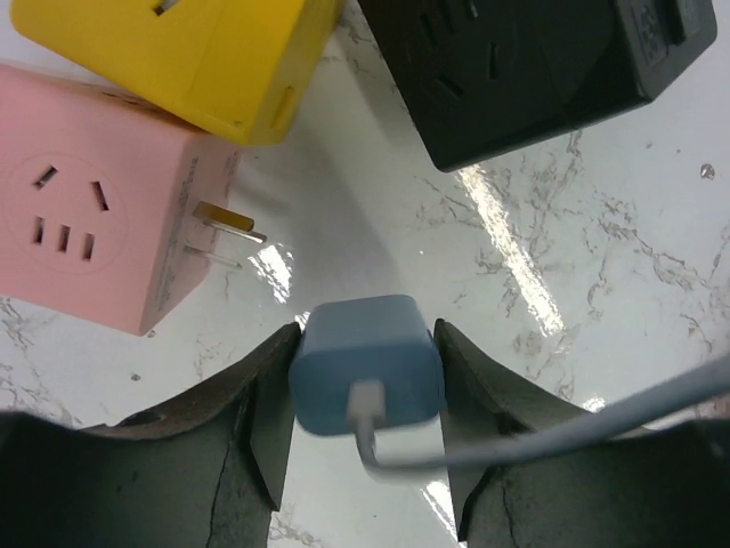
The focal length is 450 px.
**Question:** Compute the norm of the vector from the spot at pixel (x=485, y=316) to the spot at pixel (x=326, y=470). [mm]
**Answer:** 104 mm

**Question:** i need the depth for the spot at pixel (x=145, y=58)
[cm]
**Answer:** 10.3 cm

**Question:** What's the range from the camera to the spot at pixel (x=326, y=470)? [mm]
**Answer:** 210 mm

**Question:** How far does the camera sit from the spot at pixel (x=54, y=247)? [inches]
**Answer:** 4.5 in

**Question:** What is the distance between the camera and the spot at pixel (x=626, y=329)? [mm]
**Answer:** 192 mm

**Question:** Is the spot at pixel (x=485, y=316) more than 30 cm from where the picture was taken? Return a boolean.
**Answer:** false

